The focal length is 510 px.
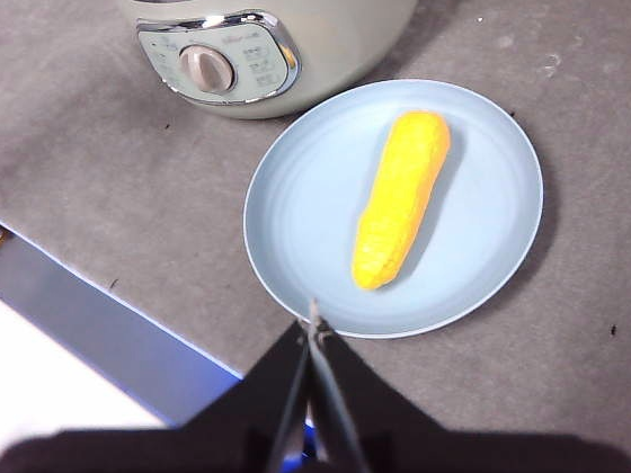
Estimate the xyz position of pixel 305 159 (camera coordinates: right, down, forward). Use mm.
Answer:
(-7, -60, 395)

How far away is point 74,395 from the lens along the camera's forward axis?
1.223 feet

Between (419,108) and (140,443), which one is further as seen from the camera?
(419,108)

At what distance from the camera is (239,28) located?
0.33m

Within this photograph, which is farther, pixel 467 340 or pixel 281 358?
pixel 467 340

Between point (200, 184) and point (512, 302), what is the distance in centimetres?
26.0

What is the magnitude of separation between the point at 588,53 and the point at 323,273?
0.837 feet

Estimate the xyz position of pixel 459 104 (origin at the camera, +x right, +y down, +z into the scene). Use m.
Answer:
(0.104, -0.096, 0.368)

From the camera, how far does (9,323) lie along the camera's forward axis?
1.381 feet

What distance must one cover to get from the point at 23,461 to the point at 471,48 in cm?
43.0

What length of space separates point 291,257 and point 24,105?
392 millimetres

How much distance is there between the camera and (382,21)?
1.247 ft

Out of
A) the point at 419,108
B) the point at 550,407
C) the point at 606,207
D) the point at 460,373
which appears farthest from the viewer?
the point at 419,108

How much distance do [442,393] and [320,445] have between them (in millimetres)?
209

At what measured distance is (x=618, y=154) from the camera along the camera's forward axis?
1.098 feet

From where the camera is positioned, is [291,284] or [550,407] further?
[291,284]

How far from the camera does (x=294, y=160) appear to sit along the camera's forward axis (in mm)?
394

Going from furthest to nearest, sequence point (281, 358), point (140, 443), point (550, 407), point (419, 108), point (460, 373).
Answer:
point (419, 108) > point (460, 373) > point (550, 407) > point (281, 358) > point (140, 443)

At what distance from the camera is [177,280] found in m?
0.39

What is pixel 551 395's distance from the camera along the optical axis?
28.0 cm

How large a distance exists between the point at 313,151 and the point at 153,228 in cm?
14.7

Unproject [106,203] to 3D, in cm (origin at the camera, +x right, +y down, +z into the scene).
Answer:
(-18.5, -2.9, 44.9)

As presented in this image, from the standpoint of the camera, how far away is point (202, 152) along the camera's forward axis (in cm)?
44.4
